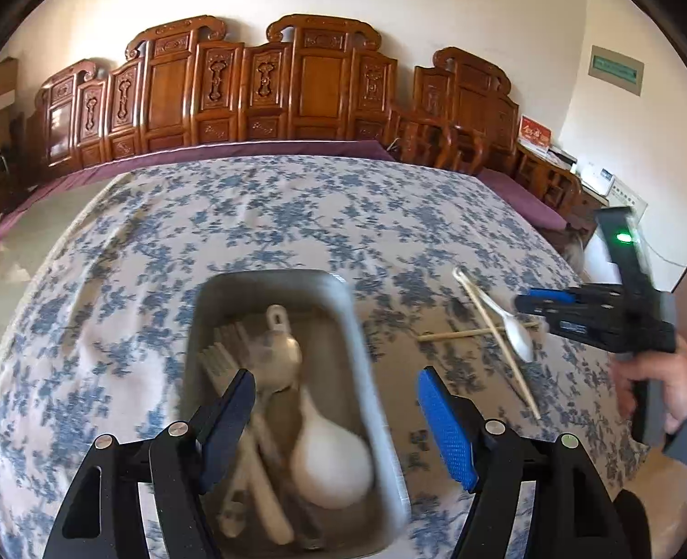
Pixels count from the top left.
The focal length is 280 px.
Which of the spot at (x=516, y=200) and the white ladle near (x=331, y=465) is the camera farther from?
Answer: The spot at (x=516, y=200).
Please tell me the depth of the metal spoon near (x=283, y=350) as seen from the camera. (in cm)
Answer: Close to 21.0 centimetres.
Between the metal spoon near (x=283, y=350) and the spot at (x=426, y=129), what's the distance in cm?
Answer: Roughly 94.6 centimetres.
Estimate the distance between the camera and the crossed chopsticks near (x=498, y=337). (in cm)
Answer: Roughly 27.0 centimetres.
What distance separates the white ladle near (x=331, y=465) from the crossed chopsticks near (x=498, y=337) in cm?
Answer: Roughly 22.3 centimetres in a straight line.
